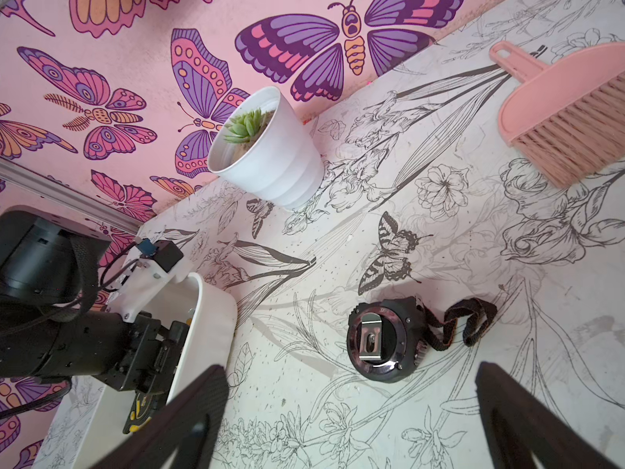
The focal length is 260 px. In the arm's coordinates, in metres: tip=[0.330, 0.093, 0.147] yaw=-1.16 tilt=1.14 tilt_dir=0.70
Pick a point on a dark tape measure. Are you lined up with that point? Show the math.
Dark tape measure: pixel (390, 334)
Spot straight below the gripper: (450, 402)
Gap right in the picture ≈ -0.029 m
Gap up in the picture ≈ 0.041 m
Picture right, in the arm's axes = (cos(yaw), sin(yaw)) = (cos(-1.16), sin(-1.16)) = (0.399, -0.917)
Picture up, in the arm's axes = (-sin(yaw), cos(yaw)) = (0.917, 0.399)
Move = gap right · picture right + gap up · picture up = -0.029 · (0.399, -0.917) + 0.041 · (0.917, 0.399) = (0.026, 0.043) m
Goal = tip + move = (0.330, 0.093) + (0.026, 0.043) = (0.356, 0.136) m
Distance to move = √(0.026² + 0.043²) = 0.050 m
Lined up (within 0.02 m)? 0.050 ≥ 0.02, so no
